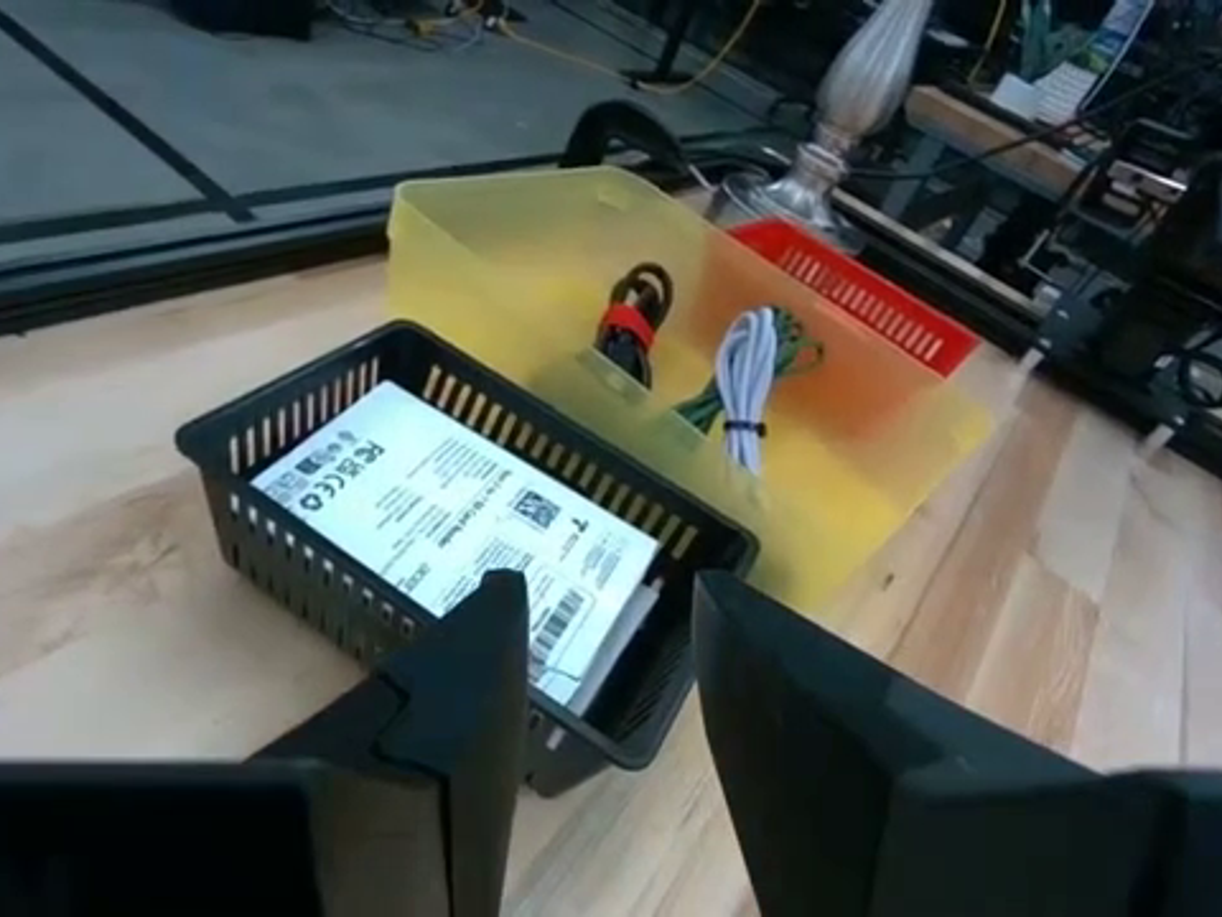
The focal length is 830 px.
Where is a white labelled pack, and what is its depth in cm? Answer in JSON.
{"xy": [436, 497], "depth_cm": 26.5}
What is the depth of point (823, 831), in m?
0.069
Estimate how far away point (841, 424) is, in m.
0.443
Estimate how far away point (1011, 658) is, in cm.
36.8
